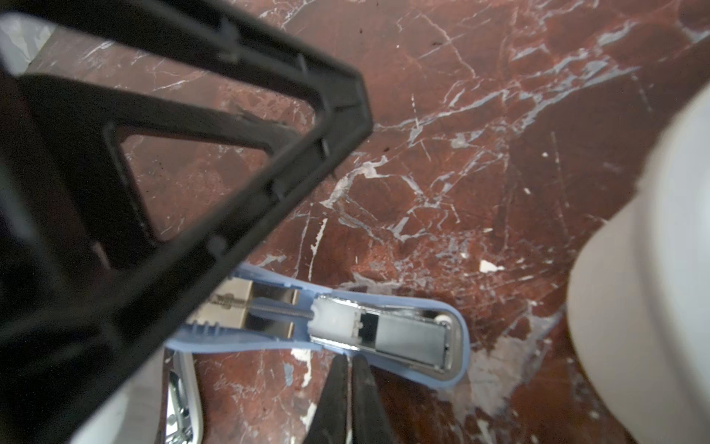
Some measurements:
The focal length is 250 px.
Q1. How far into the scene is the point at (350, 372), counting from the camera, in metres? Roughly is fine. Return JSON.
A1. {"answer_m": 0.09}

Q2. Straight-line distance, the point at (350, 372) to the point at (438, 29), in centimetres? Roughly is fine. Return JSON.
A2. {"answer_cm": 19}

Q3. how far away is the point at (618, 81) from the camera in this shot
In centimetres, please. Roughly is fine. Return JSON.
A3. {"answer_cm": 11}

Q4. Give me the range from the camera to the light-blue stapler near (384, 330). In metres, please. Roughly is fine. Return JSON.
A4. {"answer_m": 0.10}

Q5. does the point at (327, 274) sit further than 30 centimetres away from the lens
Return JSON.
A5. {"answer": false}

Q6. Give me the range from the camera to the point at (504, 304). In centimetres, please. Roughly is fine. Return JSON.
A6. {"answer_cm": 10}

